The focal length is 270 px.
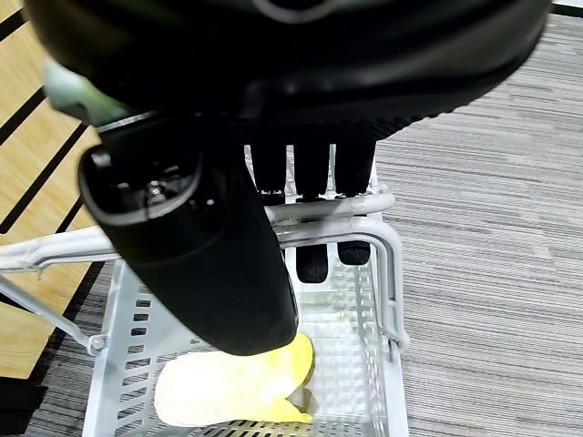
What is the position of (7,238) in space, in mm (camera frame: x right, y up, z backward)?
(-444, -16, -425)

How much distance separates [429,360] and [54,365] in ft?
2.513

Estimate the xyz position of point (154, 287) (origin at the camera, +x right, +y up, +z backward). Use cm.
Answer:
(-3.1, -1.4, -6.2)

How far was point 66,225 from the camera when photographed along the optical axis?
52.8 centimetres

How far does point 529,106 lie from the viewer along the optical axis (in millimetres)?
998

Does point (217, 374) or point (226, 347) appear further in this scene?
point (217, 374)

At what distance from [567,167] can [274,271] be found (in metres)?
1.164

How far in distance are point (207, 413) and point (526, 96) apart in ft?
4.653

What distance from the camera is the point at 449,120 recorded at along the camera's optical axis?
0.968m

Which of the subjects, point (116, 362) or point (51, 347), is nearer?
point (116, 362)

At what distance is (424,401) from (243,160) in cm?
62.6

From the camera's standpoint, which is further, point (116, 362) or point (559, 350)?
point (559, 350)

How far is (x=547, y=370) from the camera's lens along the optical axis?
536 mm

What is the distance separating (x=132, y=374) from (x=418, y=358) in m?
0.515

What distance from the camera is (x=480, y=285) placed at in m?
0.637

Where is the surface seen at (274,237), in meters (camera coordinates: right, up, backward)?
(-0.004, -0.003, -0.075)

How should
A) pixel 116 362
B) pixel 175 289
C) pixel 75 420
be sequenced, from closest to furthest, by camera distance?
pixel 175 289, pixel 116 362, pixel 75 420

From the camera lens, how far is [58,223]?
0.512 meters

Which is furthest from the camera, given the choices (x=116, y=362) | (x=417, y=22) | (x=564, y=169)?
(x=564, y=169)

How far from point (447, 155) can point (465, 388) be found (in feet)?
2.187

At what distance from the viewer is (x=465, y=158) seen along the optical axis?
866mm

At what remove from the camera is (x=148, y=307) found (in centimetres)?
31.5

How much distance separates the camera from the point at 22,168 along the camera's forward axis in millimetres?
439
